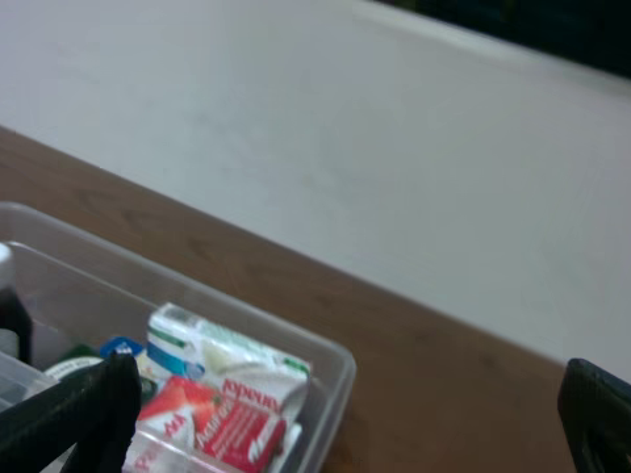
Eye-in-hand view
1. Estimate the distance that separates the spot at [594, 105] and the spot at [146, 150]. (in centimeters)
65.4 cm
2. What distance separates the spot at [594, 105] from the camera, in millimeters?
487 mm
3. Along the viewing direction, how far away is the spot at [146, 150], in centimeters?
71.8 cm
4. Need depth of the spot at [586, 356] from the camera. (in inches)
22.4 in
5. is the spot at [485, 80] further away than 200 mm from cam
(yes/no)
yes
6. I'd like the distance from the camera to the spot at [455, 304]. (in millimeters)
612 mm
